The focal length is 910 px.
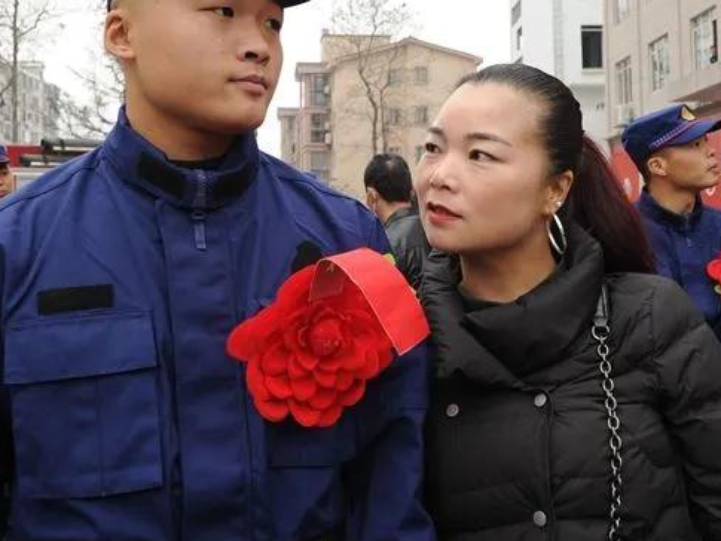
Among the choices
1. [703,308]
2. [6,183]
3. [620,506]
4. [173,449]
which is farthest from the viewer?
[6,183]

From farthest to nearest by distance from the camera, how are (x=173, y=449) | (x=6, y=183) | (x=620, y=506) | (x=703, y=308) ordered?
(x=6, y=183) > (x=703, y=308) > (x=620, y=506) > (x=173, y=449)

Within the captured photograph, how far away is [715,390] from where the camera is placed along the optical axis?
1902mm

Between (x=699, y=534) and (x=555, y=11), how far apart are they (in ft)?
143

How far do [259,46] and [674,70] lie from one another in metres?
26.6

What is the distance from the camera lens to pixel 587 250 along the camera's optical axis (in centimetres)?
199

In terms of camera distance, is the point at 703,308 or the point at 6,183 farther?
the point at 6,183

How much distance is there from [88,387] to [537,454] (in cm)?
87

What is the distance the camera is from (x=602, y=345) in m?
1.91

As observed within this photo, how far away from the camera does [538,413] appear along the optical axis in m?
1.87

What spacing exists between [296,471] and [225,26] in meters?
0.80

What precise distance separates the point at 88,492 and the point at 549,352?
93 cm

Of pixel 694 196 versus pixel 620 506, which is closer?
pixel 620 506

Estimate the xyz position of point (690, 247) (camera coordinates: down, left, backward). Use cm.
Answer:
(-10, -142, -402)

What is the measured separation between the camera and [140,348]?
5.00 ft

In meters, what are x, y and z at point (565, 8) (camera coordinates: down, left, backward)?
(-12.29, -9.58, -42.51)

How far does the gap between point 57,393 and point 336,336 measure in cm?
48

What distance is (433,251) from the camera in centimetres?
226

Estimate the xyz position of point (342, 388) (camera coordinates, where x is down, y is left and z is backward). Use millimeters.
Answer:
(202, 32, -1588)

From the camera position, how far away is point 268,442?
159cm

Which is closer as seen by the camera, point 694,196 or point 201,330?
point 201,330

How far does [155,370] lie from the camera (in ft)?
5.05

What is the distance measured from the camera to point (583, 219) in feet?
7.12
